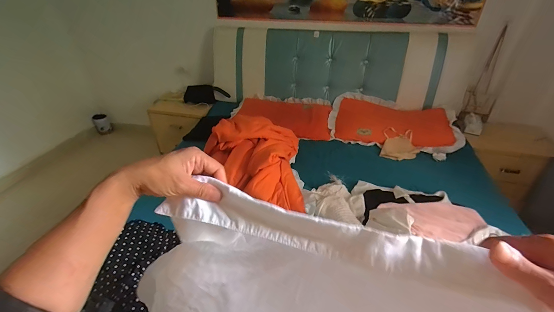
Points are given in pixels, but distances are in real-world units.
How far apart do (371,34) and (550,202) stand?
146.1cm

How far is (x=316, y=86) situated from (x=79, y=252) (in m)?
1.932

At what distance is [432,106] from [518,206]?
2.876 ft

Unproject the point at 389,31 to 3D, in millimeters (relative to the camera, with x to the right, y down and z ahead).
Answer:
(779, -866, 1794)

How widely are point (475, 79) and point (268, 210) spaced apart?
7.350 ft

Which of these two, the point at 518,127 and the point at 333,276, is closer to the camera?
the point at 333,276

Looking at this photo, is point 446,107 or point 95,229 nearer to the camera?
point 95,229

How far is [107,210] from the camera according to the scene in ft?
0.920

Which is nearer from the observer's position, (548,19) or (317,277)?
(317,277)

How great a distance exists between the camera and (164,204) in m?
0.327

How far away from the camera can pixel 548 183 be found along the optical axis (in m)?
1.477

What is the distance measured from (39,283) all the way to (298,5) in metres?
2.130

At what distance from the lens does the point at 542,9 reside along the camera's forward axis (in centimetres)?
155.2

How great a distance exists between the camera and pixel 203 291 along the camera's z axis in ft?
1.065

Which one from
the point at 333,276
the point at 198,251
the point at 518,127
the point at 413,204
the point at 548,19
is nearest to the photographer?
the point at 333,276

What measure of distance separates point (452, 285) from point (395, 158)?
1.462 metres

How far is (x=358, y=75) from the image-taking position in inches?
76.32

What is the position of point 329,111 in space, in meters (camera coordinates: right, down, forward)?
(0.386, -0.322, 1.881)

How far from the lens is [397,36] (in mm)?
1805

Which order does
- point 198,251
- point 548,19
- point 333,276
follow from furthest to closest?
point 548,19, point 198,251, point 333,276

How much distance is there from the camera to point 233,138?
1.257 m

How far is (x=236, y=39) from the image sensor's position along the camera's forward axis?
2.045 metres

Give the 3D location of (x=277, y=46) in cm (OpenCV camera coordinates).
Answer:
(0.2, -83.0, 196.1)
